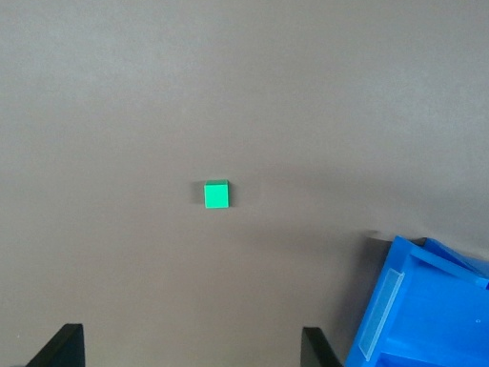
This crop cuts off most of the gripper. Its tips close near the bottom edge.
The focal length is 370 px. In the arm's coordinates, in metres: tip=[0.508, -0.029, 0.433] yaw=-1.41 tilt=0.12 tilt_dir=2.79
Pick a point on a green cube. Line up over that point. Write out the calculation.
Green cube: pixel (216, 188)
Spot straight below the gripper: (225, 201)
Gap right in the image ~ -0.012 m
Gap up in the image ~ 0.019 m
Image right, in the arm's axes = (cos(yaw), sin(yaw)) = (cos(-1.41), sin(-1.41)) = (0.160, -0.987)
Image up, in the arm's axes = (-sin(yaw), cos(yaw)) = (0.987, 0.160)
Move = gap right * image right + gap up * image up = -0.012 * (0.160, -0.987) + 0.019 * (0.987, 0.160) = (0.017, 0.015) m
Goal = tip + move = (0.508, -0.029) + (0.017, 0.015) = (0.525, -0.014) m
Distance to move = sqrt(0.017**2 + 0.015**2) = 0.023 m
Lined up before moving (within 0.02 m)? 0.023 >= 0.02, so no
